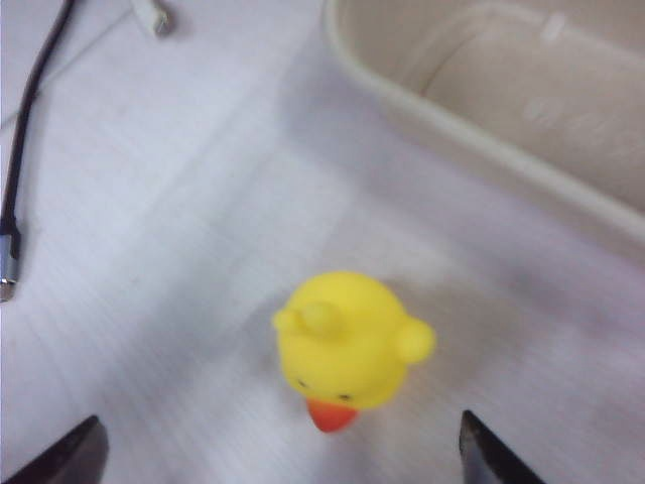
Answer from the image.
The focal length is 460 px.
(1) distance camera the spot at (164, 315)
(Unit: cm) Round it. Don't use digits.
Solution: seventeen centimetres
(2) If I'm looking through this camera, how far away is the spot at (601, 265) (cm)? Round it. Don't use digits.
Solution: fifteen centimetres
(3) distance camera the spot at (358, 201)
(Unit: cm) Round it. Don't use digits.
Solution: eighteen centimetres
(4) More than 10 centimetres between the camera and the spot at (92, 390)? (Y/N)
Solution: Y
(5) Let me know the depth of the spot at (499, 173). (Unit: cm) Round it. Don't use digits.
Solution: fifteen centimetres
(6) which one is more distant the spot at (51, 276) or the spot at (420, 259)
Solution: the spot at (51, 276)
